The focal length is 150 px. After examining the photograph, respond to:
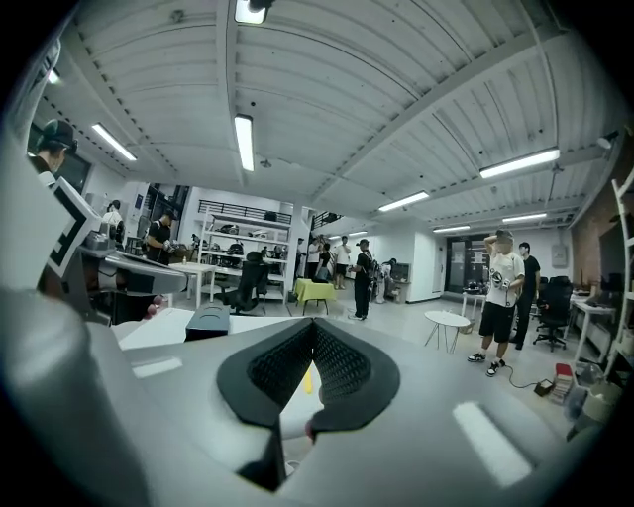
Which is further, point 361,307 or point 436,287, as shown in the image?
point 436,287

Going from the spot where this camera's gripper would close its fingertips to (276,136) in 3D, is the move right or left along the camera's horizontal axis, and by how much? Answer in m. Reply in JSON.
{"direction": "left", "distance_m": 0.578}

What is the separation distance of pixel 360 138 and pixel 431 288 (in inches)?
219.90

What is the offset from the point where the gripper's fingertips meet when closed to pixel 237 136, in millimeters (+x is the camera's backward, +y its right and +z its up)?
(-1391, -974, 1456)

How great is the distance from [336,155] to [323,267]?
2.70 m

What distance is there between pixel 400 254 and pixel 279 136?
4.89 m

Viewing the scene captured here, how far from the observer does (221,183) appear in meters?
3.38

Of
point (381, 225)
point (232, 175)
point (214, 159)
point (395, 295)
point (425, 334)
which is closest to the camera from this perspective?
point (425, 334)

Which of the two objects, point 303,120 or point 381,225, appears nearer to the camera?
point 303,120

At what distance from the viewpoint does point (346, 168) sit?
2.46 m

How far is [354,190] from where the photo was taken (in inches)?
136.16

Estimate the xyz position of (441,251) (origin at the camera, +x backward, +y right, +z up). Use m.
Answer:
(-4.928, 5.028, -0.143)

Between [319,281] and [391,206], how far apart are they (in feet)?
7.49

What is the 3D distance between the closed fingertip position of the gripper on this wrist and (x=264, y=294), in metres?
2.76

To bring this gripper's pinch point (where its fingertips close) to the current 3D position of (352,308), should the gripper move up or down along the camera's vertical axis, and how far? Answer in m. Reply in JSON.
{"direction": "down", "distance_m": 1.497}

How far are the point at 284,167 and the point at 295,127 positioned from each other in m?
1.12

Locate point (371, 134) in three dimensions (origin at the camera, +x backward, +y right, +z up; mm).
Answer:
(-1706, 786, 1571)

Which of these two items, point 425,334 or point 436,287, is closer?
point 425,334

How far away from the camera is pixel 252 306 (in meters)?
1.95

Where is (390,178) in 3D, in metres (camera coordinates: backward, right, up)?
(-2.696, 1.536, 1.399)

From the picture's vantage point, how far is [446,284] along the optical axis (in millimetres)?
4935

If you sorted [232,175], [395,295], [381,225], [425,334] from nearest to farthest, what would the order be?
[425,334]
[232,175]
[395,295]
[381,225]

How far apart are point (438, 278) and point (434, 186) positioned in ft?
13.45

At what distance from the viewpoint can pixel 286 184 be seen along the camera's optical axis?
11.708ft

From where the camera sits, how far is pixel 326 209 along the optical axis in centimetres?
432.5

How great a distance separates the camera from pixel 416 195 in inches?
92.54

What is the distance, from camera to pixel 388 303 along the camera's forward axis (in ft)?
13.88
